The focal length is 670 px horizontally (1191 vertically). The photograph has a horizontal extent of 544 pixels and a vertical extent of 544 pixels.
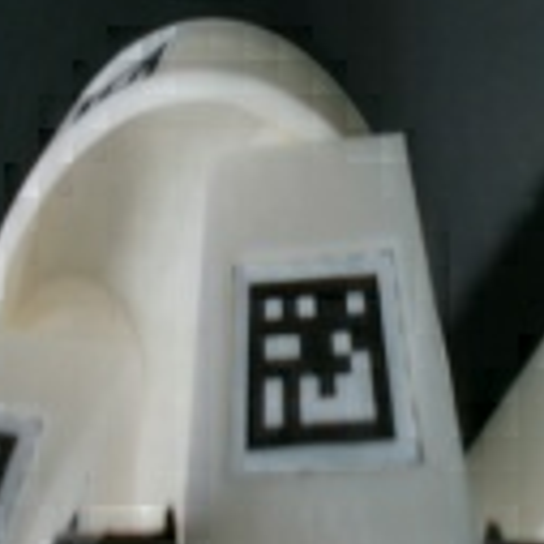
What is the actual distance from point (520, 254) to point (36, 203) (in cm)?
11.0

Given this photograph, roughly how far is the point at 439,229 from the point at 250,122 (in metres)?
0.049

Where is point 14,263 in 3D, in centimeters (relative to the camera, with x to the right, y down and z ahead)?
(-5.1, -0.1, 13.6)

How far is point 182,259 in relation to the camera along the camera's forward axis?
0.510ft

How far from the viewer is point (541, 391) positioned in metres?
0.158

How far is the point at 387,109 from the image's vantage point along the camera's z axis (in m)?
0.155

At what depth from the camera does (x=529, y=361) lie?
0.554 feet

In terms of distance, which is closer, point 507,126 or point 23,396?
point 23,396

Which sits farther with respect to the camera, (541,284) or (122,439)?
(541,284)

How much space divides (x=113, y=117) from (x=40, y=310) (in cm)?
3.1

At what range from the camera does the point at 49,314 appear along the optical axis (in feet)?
0.474

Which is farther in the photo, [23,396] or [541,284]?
[541,284]

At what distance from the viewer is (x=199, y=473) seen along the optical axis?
86mm

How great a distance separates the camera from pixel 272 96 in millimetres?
118

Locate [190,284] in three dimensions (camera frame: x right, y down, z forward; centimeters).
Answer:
(-1.9, 0.2, 15.7)

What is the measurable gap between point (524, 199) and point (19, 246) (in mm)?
113

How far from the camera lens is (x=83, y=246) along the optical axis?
151 mm
